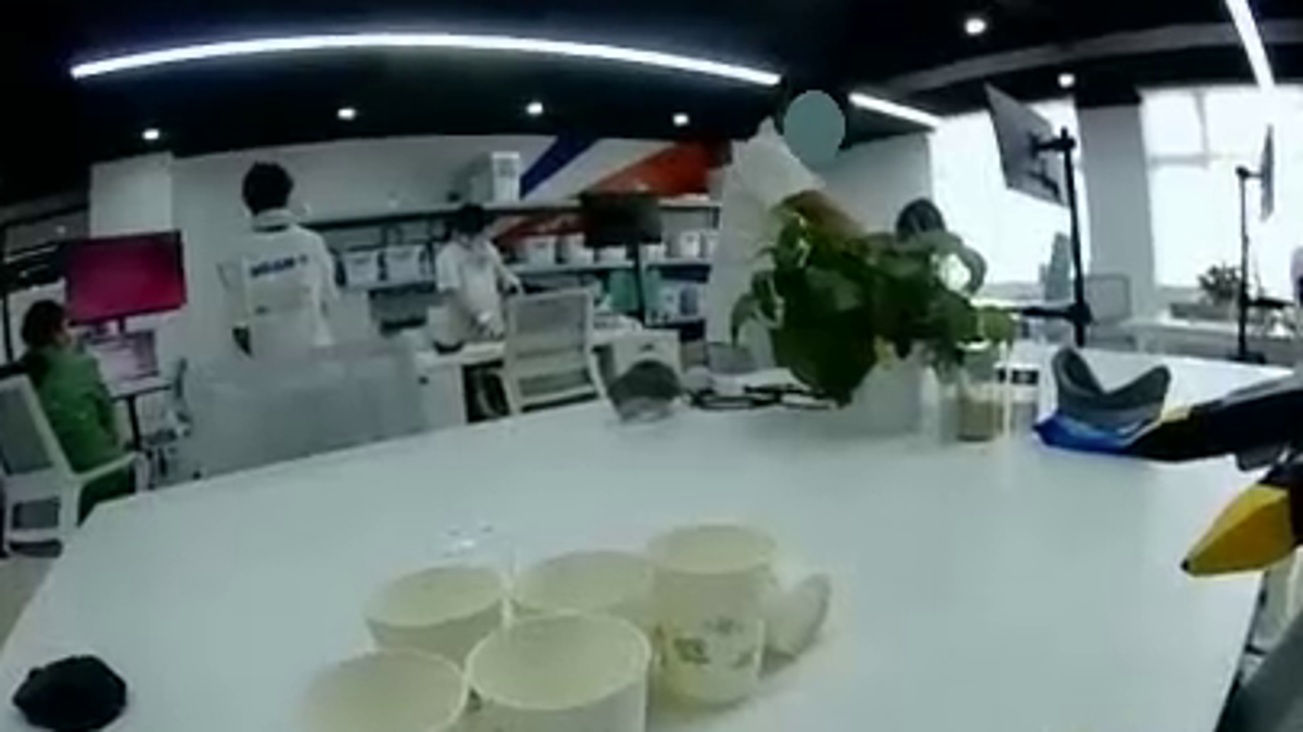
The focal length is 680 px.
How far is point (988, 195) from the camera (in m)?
5.29
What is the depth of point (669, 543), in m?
0.37
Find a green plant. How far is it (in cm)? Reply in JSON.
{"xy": [843, 301], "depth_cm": 83.2}
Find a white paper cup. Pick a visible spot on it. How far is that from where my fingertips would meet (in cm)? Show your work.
Where the fingertips would meet: pixel (647, 705), depth ≈ 12.4 cm
White paper cup: pixel (714, 646), depth ≈ 33.6 cm
Ahead = object depth - fingertip depth = 33.6 - 12.4 = 21.2 cm
Right of the fingertips ≈ 3.0 cm
Down from the fingertips ≈ 5.4 cm
Total distance = √(ahead² + right² + down²) = √(21.2² + 3.0² + 5.4²) = 22.1 cm
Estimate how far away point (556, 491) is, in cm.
78.8
